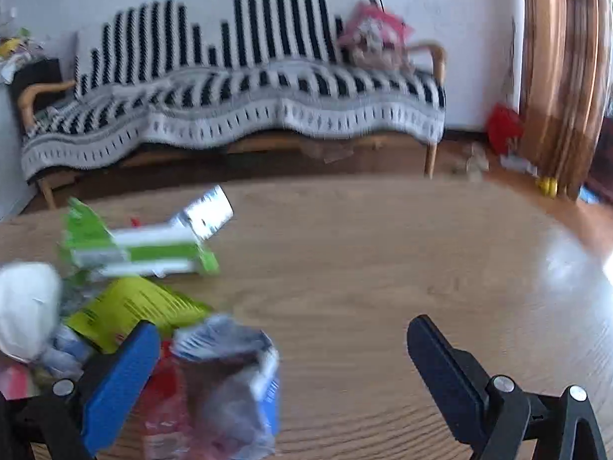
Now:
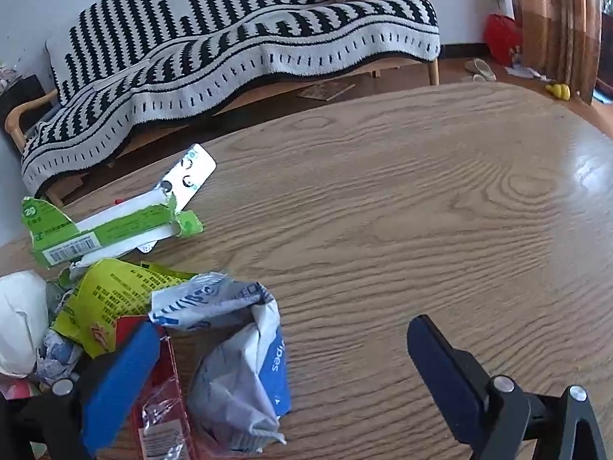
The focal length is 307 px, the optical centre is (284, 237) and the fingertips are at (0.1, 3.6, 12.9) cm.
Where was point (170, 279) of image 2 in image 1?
[190, 307]
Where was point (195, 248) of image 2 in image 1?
[207, 284]
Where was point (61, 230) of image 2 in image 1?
[98, 239]
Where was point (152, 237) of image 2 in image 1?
[175, 267]
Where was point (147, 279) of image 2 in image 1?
[172, 303]
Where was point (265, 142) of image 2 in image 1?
[279, 201]
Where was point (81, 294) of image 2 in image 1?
[109, 302]
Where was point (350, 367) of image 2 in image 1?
[333, 402]
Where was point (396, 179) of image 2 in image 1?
[388, 258]
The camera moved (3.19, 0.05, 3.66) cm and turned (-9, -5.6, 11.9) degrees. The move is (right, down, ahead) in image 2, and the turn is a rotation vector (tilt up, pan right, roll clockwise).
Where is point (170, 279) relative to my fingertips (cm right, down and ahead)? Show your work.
In image 1: (190, 307)
Lens distortion: small
With the camera's turn undone = (190, 307) rotated by (9, 5.6, -11.9) degrees = (234, 271)
Disparity in x = 234 - 170 = 64 px
Pixels from centre = 234 - 284 = -50 px
Depth = (focal length · move right - pixels from centre · move ahead) / disparity = (307 · 3.19 - (-50) · 3.66) / 64 = (979.33 - (-183)) / 64 = 1162.33 / 64 = 18.2 cm
Right of the camera ≈ -7.1 cm
Down from the camera ≈ 2.6 cm
Offset = (right, down, depth) - fingertips = (-7.1, 2.6, 18.2) - (0.1, 3.6, 12.9) = (-7.2, -1.0, 5.3) cm
Between the fingers? no
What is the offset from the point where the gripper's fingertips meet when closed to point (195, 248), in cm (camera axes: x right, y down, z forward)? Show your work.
In image 1: (207, 284)
Lens distortion: small
With the camera's turn undone = (207, 284) rotated by (9, 5.6, -11.9) degrees = (245, 247)
Disparity in x = 245 - 195 = 50 px
Pixels from centre = 245 - 284 = -39 px
Depth = (focal length · move right - pixels from centre · move ahead) / disparity = (307 · 3.19 - (-39) · 3.66) / 50 = (979.33 - (-142.74)) / 50 = 1122.07 / 50 = 22.4 cm
Right of the camera ≈ -6.7 cm
Down from the camera ≈ 0.8 cm
Offset = (right, down, depth) - fingertips = (-6.7, 0.8, 22.4) - (0.1, 3.6, 12.9) = (-6.8, -2.8, 9.5) cm
Between the fingers? no
